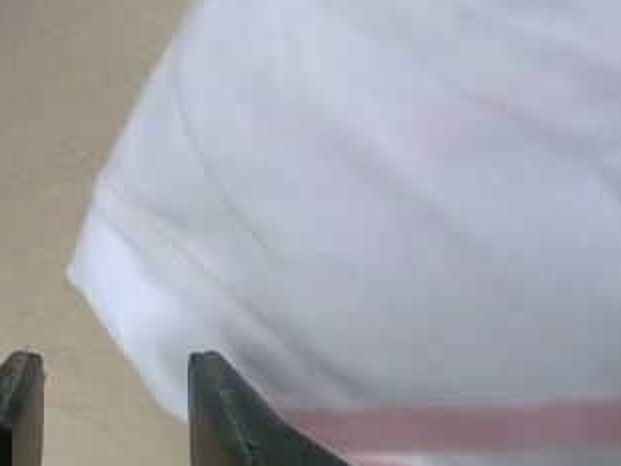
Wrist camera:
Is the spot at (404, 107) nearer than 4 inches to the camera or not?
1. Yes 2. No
2.

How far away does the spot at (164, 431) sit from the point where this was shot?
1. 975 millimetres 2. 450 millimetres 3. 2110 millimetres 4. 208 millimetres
4.

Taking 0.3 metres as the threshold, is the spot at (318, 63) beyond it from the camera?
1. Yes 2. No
2.

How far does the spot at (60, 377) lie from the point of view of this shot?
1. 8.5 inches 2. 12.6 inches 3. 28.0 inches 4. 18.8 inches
1.

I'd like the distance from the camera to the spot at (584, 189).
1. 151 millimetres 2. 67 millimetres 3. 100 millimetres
1.

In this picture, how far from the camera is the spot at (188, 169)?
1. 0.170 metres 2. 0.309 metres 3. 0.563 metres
1.

